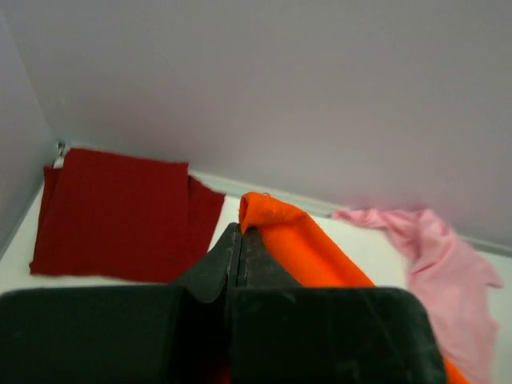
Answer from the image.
I'm curious how wide the dark red t-shirt is. Give it in cm. Approximately 29.4 cm.
Compute the depth of the dark red t-shirt in camera coordinates. Give it in cm. Approximately 54.2 cm.
